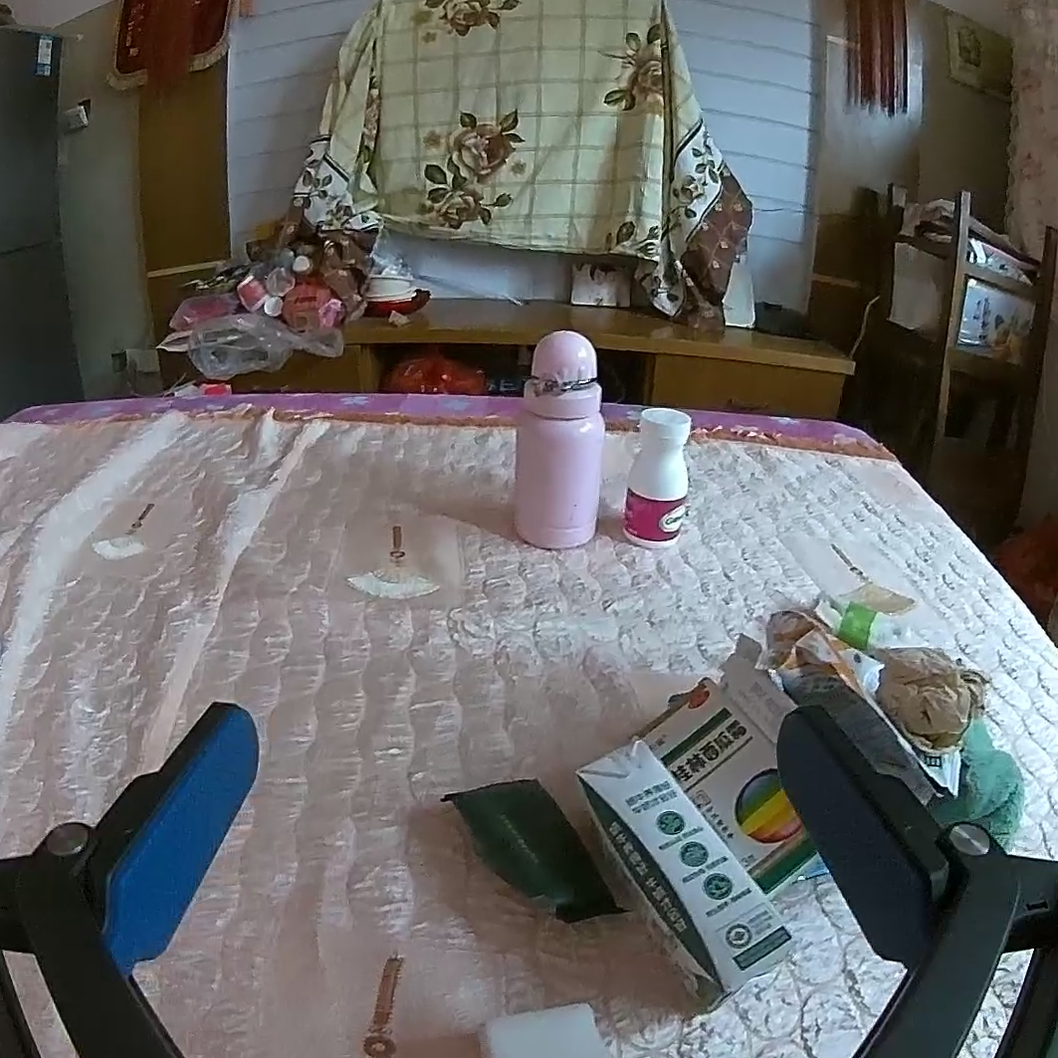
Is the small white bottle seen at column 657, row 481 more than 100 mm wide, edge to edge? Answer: no
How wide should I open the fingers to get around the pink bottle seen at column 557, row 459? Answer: 65 mm
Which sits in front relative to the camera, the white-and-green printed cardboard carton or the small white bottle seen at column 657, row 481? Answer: the white-and-green printed cardboard carton
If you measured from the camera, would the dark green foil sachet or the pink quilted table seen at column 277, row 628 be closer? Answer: the dark green foil sachet
